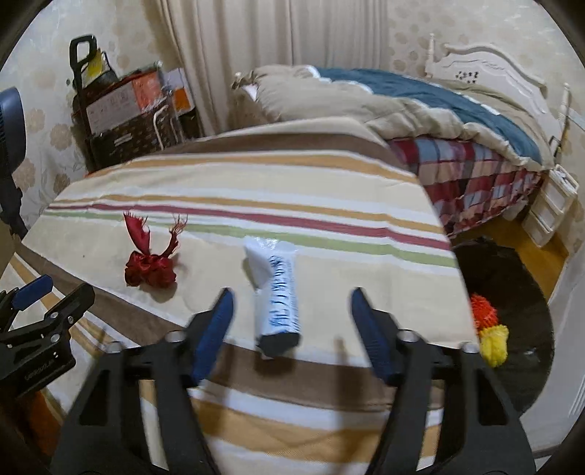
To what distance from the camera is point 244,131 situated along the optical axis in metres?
0.307

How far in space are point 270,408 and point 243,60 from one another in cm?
201.2

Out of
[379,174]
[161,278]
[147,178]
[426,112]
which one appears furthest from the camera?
[426,112]

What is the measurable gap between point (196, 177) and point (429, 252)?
0.289 metres

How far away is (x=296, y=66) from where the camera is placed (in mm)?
901

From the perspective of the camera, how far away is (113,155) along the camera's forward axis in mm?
609

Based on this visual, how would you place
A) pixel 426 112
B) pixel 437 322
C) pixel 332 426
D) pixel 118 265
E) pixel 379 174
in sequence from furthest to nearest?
pixel 426 112 > pixel 379 174 > pixel 118 265 > pixel 437 322 > pixel 332 426

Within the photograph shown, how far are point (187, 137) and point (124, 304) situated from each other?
1.809 meters

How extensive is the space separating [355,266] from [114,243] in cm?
25.9

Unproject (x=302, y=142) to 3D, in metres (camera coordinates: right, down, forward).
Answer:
(0.012, -0.128, 0.291)

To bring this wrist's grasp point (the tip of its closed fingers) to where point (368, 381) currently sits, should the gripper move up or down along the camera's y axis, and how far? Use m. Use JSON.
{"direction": "down", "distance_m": 0.050}

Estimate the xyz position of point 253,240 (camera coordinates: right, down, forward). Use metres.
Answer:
(-0.031, 0.003, 0.172)

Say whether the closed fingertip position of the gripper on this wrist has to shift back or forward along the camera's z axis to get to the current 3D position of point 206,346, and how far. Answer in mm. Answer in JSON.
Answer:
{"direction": "back", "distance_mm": 58}

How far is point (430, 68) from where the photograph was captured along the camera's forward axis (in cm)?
155.0

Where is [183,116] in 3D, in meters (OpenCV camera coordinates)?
(-0.861, -0.943, 1.437)

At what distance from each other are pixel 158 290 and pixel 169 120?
133.9 centimetres

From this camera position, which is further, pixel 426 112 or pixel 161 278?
pixel 426 112

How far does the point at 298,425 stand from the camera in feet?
0.310

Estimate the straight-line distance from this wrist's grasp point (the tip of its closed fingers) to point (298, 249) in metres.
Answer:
0.062

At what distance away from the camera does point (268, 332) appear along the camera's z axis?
105 mm

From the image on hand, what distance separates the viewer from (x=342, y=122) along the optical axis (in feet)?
0.929

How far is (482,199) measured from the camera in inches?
24.34

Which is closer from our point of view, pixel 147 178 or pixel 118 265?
pixel 118 265

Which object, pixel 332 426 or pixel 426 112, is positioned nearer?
pixel 332 426

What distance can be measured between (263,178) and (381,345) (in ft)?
0.753

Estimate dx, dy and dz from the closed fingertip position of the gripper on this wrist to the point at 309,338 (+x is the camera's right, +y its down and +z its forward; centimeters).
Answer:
(0.9, 2.9, 0.4)

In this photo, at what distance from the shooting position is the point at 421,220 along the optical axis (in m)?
0.204
